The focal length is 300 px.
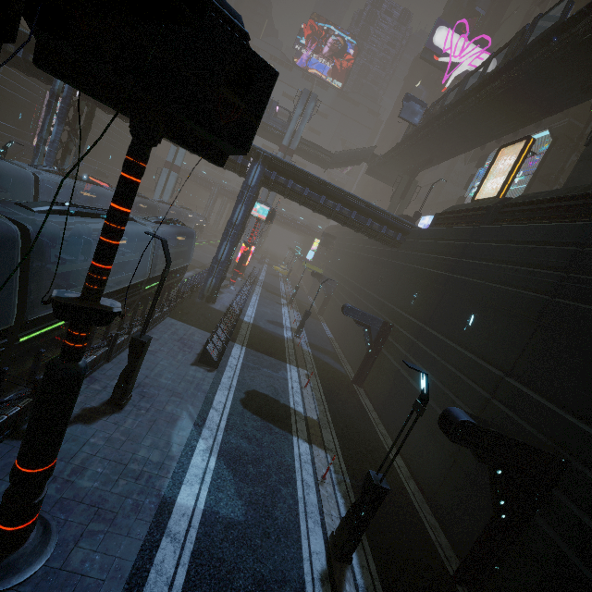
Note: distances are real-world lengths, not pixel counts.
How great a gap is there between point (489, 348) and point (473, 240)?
6.35 m

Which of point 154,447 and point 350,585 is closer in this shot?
point 350,585

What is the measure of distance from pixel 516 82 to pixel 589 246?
17.3 m

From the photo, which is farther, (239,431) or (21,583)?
(239,431)

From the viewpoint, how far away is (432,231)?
65.6 ft

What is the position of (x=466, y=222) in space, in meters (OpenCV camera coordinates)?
(10.22, -4.41, 17.73)

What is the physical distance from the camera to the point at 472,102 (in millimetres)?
24375

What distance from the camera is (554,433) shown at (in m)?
8.55

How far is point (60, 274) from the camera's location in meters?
12.4

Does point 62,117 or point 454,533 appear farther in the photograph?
point 62,117

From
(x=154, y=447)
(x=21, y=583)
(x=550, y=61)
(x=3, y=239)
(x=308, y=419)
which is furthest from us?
(x=550, y=61)

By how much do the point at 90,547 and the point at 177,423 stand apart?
165 inches

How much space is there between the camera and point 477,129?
2697cm

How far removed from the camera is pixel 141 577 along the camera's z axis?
5.82 meters

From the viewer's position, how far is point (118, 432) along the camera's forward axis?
873 cm

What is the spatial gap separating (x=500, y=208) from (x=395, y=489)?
1428cm

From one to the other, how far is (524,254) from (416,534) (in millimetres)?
11243

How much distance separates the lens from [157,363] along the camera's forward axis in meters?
12.9

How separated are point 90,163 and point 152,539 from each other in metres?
53.7

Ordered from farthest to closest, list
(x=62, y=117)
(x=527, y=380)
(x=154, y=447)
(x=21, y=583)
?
(x=62, y=117), (x=527, y=380), (x=154, y=447), (x=21, y=583)

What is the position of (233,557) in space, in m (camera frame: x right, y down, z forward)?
(-1.45, 6.08, 6.89)

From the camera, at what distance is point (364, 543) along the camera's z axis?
877 cm

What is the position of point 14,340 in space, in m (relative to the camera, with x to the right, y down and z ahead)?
(-7.89, 1.26, 8.29)
